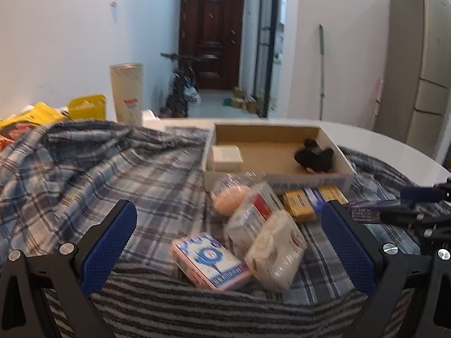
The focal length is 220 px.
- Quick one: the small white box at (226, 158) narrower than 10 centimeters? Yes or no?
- yes
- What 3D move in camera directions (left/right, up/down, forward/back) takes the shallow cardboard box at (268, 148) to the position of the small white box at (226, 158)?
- 8.5 centimeters left / 0.7 centimeters down / 13.5 centimeters back
